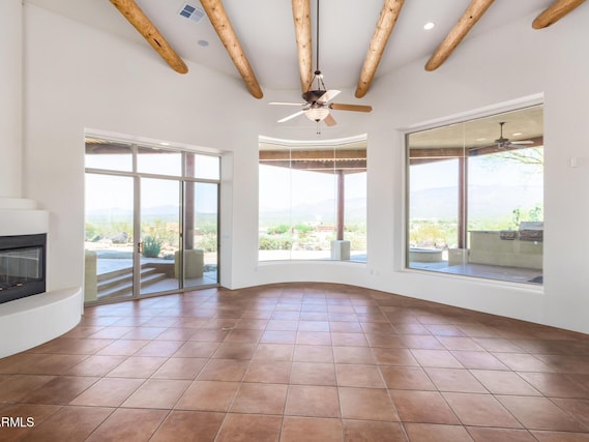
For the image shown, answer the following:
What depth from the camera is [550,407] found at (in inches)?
95.0

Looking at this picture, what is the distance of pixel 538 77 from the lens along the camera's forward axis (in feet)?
14.0

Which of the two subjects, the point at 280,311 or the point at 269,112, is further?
the point at 269,112

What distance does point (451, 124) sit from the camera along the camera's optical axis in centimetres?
545

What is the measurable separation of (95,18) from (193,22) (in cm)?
139

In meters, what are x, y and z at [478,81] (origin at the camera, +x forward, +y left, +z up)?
(4.82, -2.85, 2.16)

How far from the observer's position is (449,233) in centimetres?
554

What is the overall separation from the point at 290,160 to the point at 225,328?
13.9 ft

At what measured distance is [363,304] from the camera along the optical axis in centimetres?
523

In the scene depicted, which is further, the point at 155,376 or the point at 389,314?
the point at 389,314

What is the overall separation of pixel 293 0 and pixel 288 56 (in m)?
1.74

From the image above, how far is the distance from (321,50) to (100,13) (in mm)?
3249

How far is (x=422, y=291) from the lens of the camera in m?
5.61

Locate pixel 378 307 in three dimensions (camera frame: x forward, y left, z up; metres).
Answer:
(5.05, -1.36, -1.41)

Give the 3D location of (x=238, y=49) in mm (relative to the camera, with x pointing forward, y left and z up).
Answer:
(4731, 857, 2630)

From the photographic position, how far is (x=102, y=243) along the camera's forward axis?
506 cm

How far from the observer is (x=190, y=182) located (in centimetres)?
605

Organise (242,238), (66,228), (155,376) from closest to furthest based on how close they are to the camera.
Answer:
(155,376)
(66,228)
(242,238)

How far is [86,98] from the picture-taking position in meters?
4.54

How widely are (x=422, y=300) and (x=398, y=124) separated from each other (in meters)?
3.28

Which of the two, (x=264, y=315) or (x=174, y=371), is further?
(x=264, y=315)

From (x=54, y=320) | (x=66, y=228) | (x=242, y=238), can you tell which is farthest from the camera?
(x=242, y=238)

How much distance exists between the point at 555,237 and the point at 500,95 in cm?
217
